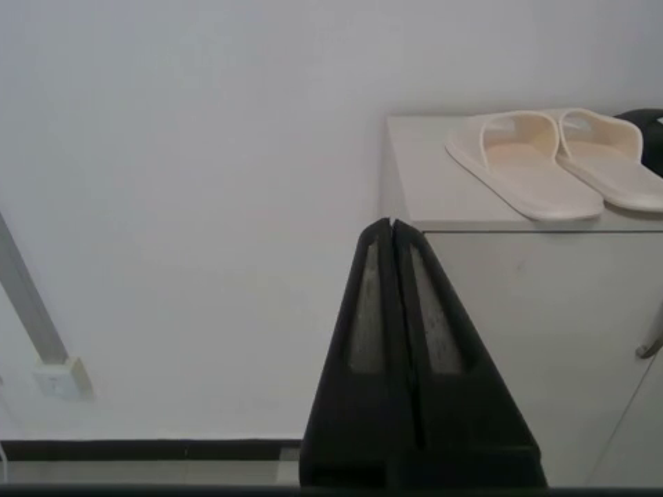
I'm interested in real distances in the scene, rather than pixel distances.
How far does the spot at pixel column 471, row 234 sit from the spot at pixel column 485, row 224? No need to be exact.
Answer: about 1 cm
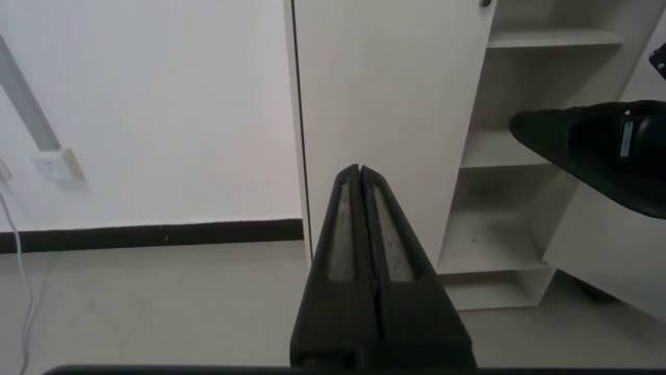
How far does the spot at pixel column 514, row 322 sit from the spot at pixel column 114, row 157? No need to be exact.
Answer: about 87 cm
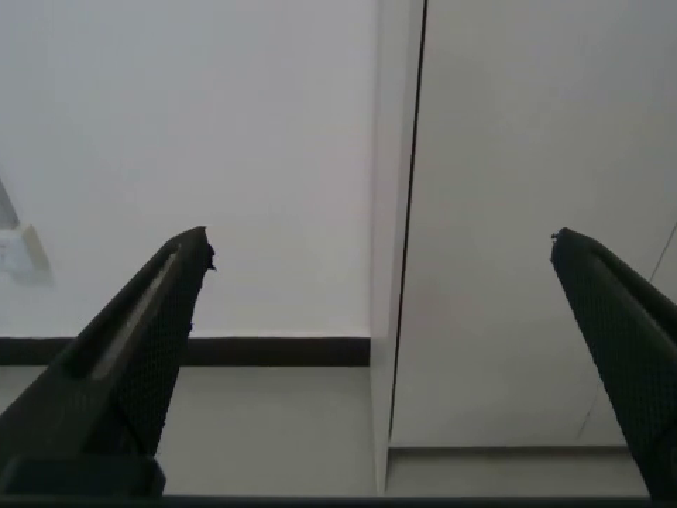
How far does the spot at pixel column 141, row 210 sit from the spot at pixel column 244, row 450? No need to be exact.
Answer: about 36 cm
